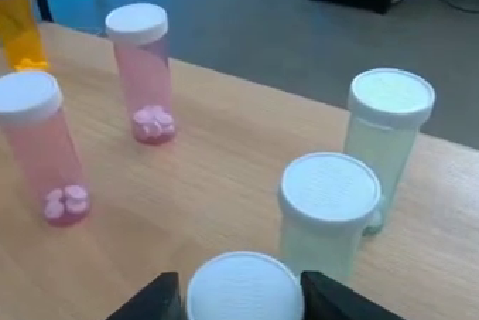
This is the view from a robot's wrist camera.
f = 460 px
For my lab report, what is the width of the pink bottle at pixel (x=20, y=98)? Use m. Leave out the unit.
0.023

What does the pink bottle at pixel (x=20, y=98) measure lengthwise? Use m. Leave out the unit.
0.064

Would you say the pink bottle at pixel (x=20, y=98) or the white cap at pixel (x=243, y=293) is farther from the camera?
pink bottle

